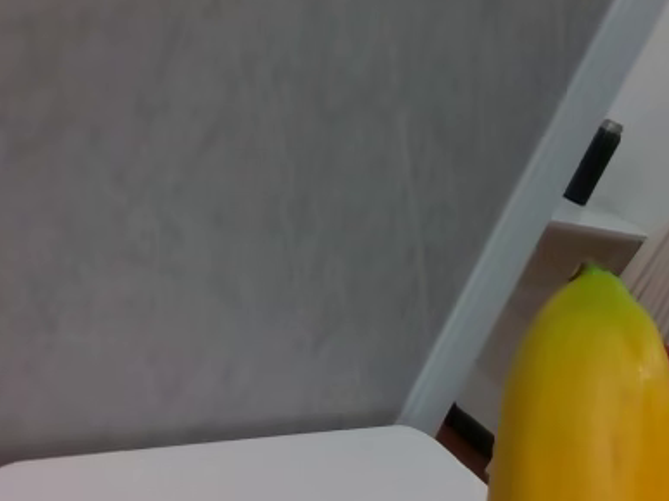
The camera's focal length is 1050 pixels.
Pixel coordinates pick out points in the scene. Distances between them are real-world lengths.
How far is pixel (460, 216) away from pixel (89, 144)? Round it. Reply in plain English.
0.33 m or so.
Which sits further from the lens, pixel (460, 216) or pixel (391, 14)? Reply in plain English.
pixel (460, 216)
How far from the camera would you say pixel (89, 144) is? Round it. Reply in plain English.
The depth is 0.51 m.
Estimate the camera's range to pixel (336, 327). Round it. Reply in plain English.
0.74 m.
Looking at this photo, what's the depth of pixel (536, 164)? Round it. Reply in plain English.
It's roughly 0.78 m from the lens.
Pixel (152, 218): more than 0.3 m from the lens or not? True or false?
True.
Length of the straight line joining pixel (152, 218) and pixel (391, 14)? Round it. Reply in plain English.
Close to 0.18 m.
